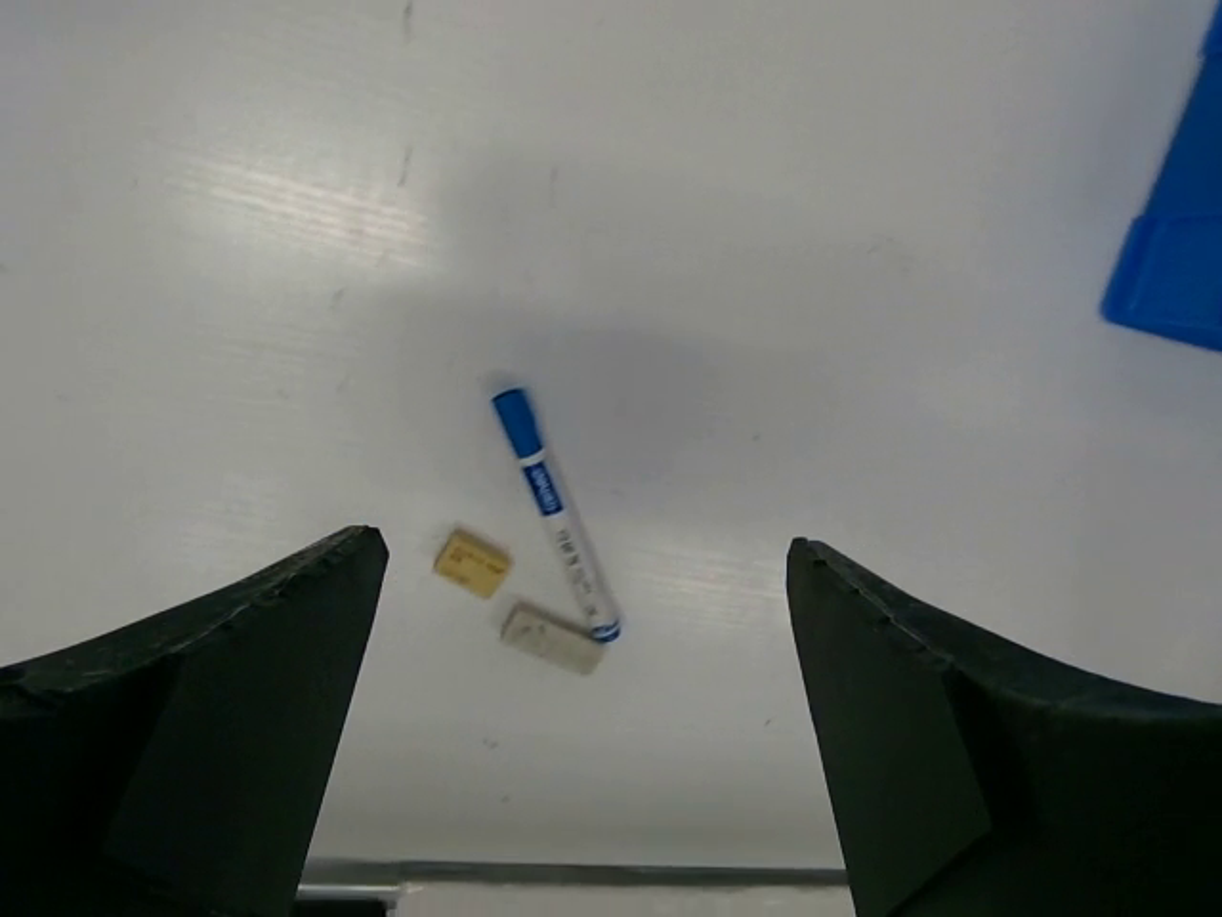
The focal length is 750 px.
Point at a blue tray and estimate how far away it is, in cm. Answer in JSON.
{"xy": [1165, 291], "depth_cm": 37.2}
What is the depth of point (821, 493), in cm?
40.9
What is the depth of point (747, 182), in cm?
35.3
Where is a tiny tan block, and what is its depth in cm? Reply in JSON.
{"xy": [478, 564], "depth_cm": 37.2}
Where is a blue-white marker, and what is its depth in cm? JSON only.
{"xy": [569, 543], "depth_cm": 37.9}
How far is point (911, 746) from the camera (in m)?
0.088
